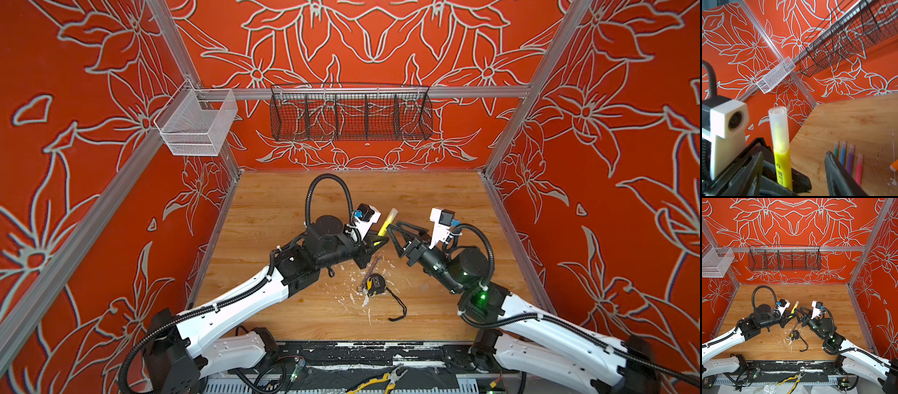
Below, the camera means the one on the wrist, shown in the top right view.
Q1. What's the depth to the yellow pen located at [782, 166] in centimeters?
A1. 10.3 cm

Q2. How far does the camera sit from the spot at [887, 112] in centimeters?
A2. 47.4 cm

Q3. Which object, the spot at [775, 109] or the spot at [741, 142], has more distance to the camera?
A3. The spot at [741, 142]

